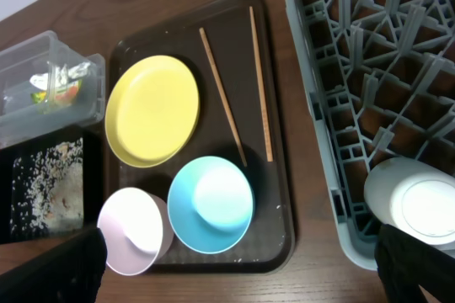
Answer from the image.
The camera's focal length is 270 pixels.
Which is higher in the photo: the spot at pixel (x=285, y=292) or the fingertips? The fingertips.
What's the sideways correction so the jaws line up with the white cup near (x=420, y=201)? 14.1 cm right.
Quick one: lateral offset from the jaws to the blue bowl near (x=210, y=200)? 3.6 cm left.
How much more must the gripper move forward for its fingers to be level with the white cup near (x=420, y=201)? 10.2 cm.
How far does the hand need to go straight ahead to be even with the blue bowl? 24.7 cm.
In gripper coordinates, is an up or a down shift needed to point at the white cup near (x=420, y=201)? Down.
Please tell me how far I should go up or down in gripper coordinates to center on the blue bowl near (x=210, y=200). 15.2 cm down.
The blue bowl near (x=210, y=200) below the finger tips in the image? No.
